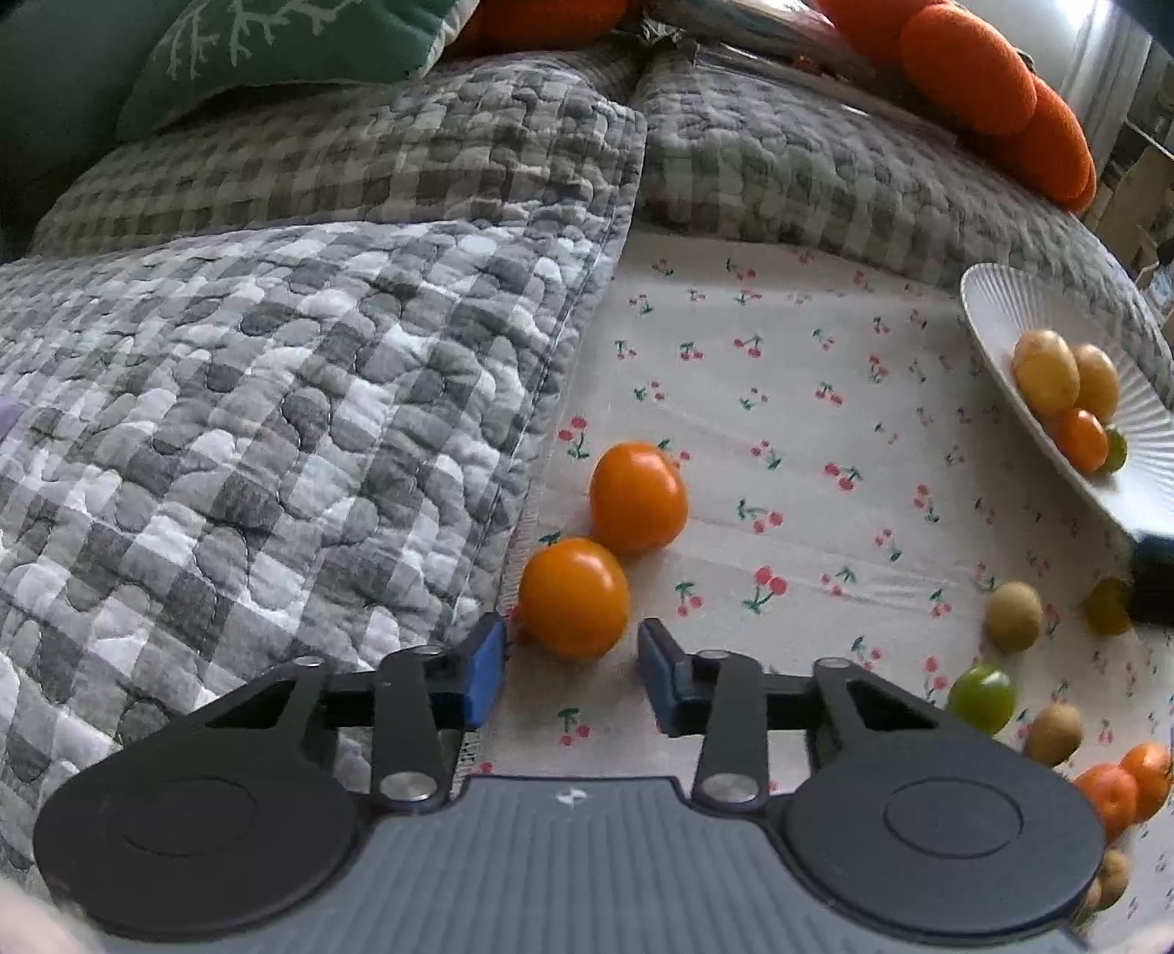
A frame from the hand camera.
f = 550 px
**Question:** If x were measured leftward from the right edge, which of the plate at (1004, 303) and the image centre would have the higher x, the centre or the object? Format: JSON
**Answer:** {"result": "the centre"}

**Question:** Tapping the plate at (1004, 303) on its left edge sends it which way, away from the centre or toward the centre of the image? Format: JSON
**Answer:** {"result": "away from the centre"}

